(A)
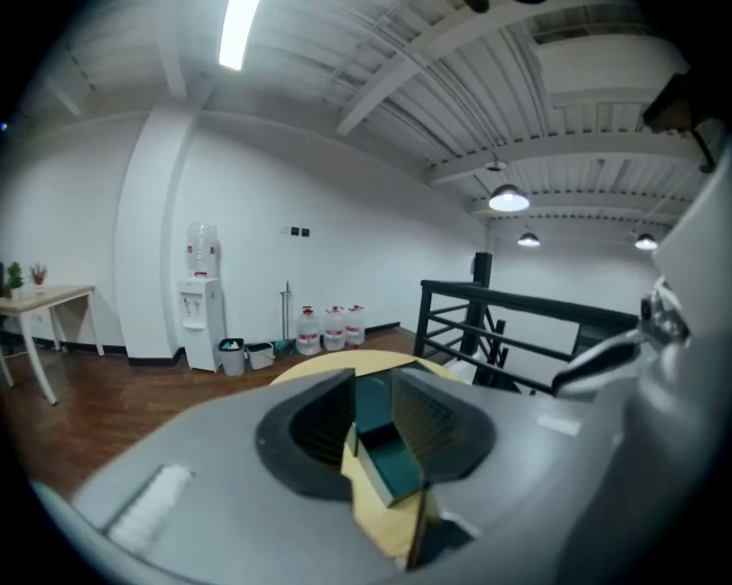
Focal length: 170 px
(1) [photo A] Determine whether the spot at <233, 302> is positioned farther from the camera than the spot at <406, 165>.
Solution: No
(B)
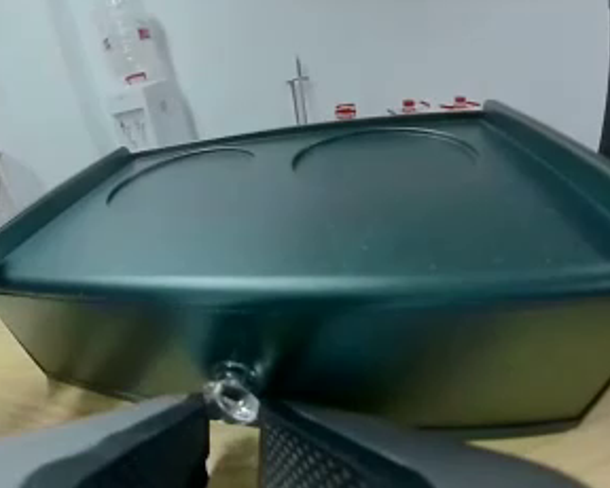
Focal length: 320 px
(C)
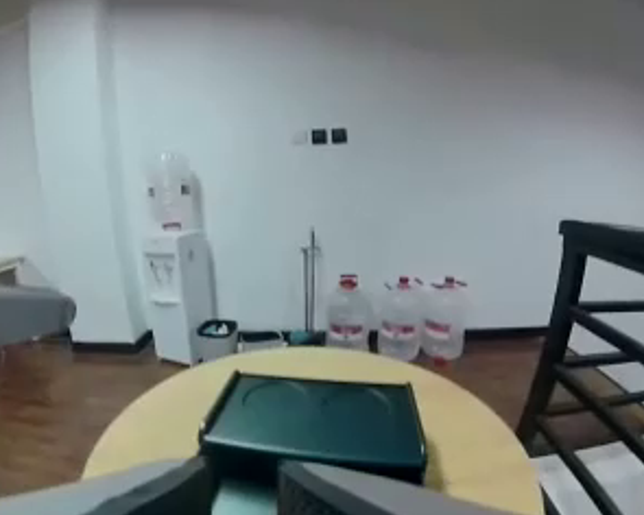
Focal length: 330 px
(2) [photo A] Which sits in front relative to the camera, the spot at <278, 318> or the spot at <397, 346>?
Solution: When the spot at <278, 318> and the spot at <397, 346> are compared by distance to the camera, the closer is the spot at <278, 318>.
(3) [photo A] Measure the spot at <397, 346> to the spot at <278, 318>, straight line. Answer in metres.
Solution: The 3D distance between the spot at <397, 346> and the spot at <278, 318> comes to 1.45 m.
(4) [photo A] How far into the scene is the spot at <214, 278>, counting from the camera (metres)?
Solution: The range from the camera to the spot at <214, 278> is 1.14 m.
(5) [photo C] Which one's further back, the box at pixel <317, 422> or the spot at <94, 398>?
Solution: For the box at pixel <317, 422> versus the spot at <94, 398>, the deeper object is the spot at <94, 398>.
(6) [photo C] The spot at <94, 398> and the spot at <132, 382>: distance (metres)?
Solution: The actual distance between the spot at <94, 398> and the spot at <132, 382> is close to 0.22 m.
